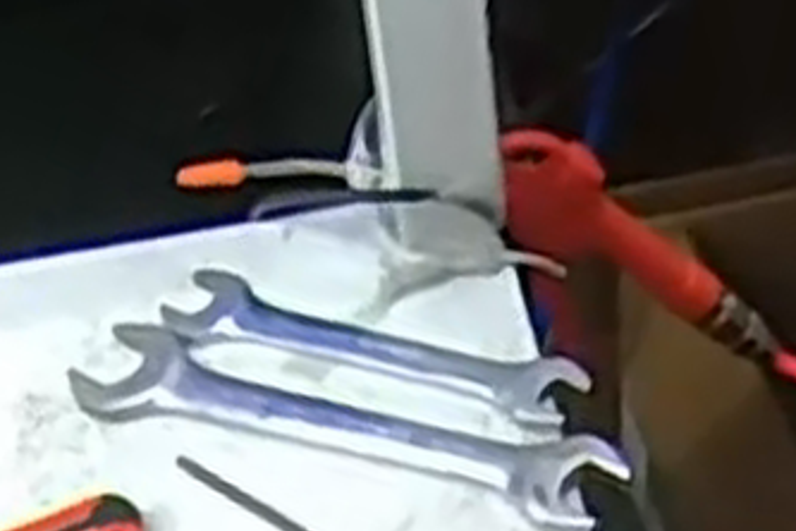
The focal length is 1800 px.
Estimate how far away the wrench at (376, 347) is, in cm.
65.1
